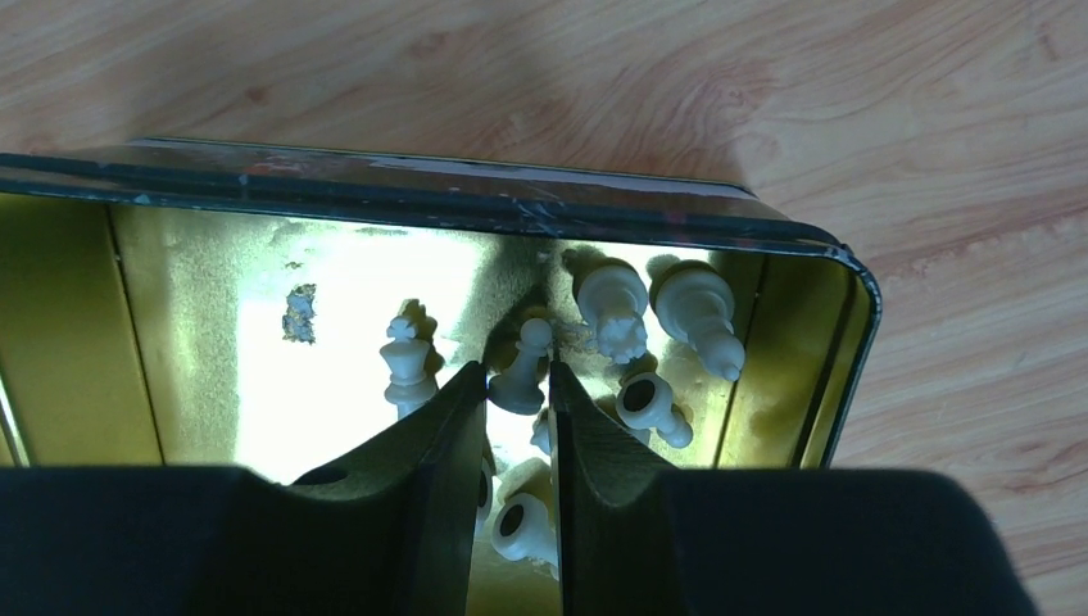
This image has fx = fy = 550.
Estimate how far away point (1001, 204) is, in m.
0.139
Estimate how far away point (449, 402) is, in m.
0.110
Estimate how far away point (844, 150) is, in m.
0.135
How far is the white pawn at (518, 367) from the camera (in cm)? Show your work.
True span ≈ 2.4 cm
Edges: (513, 412), (525, 322)
Span in the image = √((525 - 513)² + (412 - 322)²) = 91 px
Distance = focal length × true span / span in the image = 550 × 2.4 / 91 = 14.5 cm
